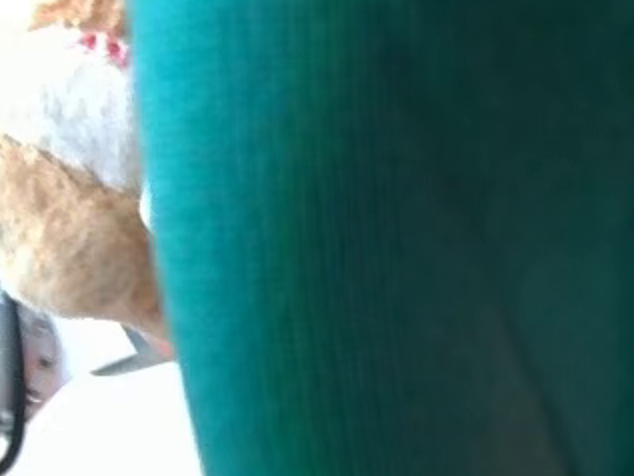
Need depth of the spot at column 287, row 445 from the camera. 5.0 centimeters.
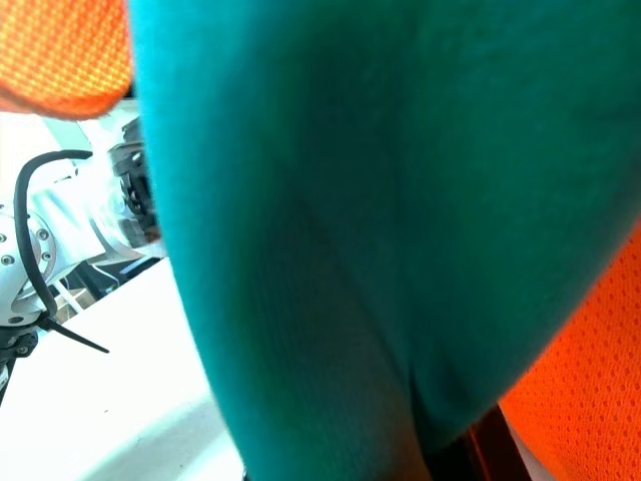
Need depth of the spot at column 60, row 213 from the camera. 22.0 centimeters.
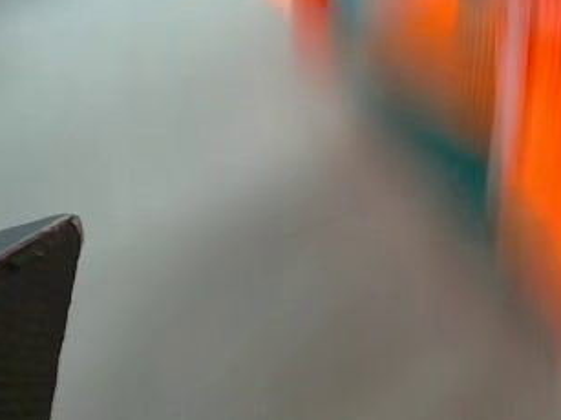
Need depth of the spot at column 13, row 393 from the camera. 7.8 centimeters.
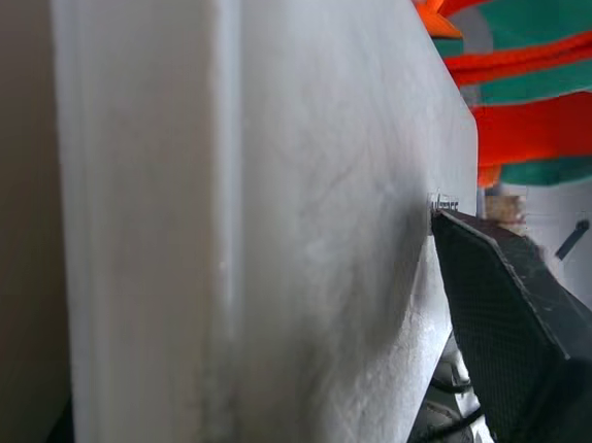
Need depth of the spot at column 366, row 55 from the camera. 7.2 centimeters.
